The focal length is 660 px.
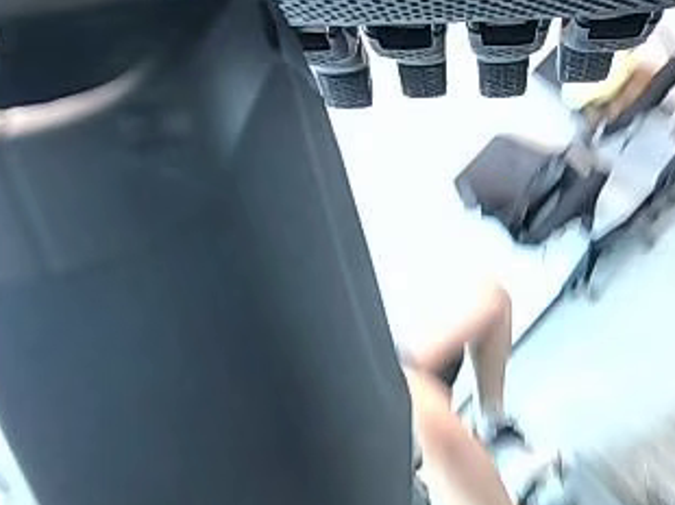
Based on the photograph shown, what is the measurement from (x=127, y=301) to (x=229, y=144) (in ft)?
0.047

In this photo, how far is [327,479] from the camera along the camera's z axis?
0.212ft

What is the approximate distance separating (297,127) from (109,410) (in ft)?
0.091

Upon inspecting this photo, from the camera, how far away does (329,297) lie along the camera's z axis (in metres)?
0.061

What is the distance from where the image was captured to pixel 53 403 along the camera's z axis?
0.057 meters

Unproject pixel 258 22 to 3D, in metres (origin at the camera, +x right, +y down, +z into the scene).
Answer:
(-0.007, -0.020, 0.057)

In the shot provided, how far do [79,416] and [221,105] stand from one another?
27 millimetres

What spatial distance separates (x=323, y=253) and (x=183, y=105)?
17 mm

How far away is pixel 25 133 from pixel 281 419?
0.101 ft

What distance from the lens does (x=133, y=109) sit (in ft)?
0.163

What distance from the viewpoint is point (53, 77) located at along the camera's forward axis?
0.049 m

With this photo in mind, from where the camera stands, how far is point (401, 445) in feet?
0.243

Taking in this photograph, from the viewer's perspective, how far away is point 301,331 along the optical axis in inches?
2.37

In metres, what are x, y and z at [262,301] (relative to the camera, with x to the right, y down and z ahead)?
(-0.006, 0.004, 0.058)

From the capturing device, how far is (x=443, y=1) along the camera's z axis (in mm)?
79

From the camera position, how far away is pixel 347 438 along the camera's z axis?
0.065 meters

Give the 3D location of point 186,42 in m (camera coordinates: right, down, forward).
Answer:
(-0.011, -0.016, 0.052)
